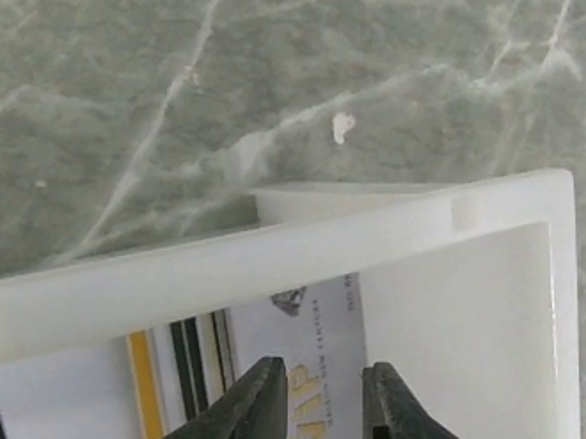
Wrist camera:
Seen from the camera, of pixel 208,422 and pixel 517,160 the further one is pixel 517,160.
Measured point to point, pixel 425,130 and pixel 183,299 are 14cm apart.
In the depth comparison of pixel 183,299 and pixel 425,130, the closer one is pixel 183,299.
